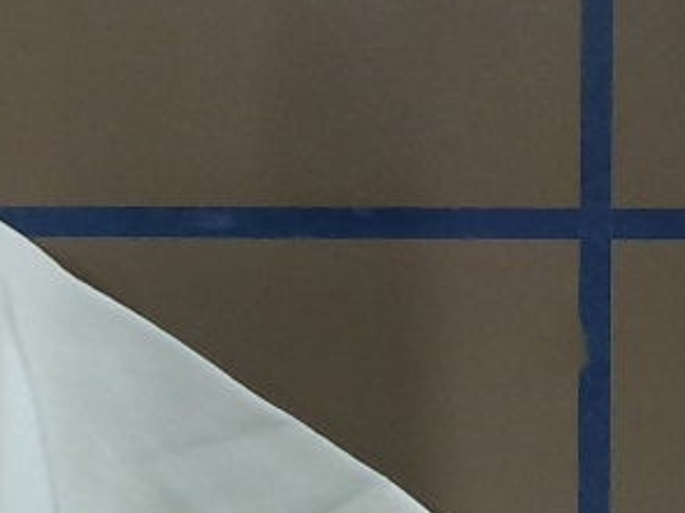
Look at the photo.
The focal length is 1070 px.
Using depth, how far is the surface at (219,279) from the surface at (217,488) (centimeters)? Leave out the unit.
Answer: 6.6
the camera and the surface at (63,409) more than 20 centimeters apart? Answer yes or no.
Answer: Yes.
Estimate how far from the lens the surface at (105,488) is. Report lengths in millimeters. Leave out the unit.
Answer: 352
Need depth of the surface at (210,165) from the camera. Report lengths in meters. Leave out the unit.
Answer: 0.351
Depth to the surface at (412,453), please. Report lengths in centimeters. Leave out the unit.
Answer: 33.9
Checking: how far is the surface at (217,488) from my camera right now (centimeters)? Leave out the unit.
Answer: 34.6
